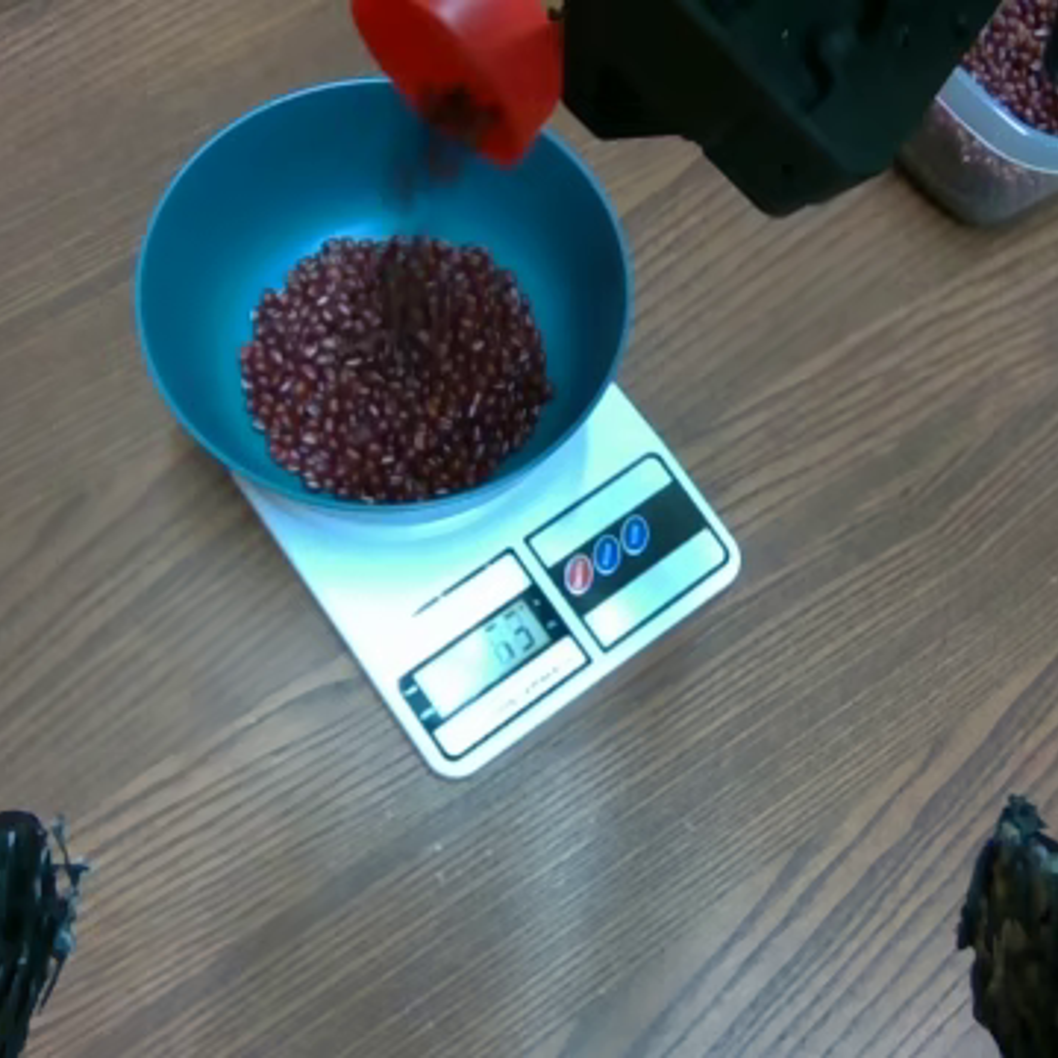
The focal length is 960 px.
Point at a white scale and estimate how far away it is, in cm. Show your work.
Location: (495, 603)
Edges: (345, 638), (653, 432)
Apparent span = sqrt((653 - 345)**2 + (638 - 432)**2) = 371 px
Real span ~ 15.1 cm
Distance = focal length * real span / apparent span = 960 * 15.1 / 371 = 39.1 cm
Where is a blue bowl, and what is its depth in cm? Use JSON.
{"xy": [283, 186], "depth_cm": 36.6}
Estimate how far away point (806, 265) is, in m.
0.46
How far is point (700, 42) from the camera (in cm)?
13.3
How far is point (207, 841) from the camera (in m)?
0.36
